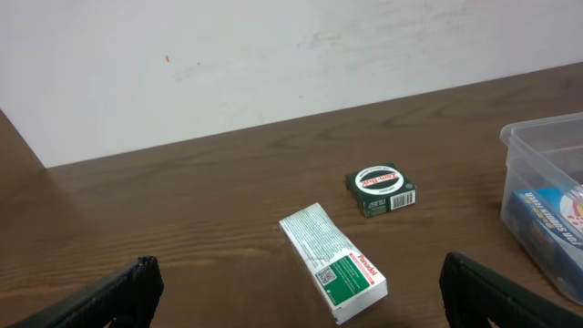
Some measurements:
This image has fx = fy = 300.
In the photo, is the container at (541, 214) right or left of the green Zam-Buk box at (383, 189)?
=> Right.
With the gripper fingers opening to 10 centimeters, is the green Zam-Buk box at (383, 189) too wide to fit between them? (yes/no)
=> No.
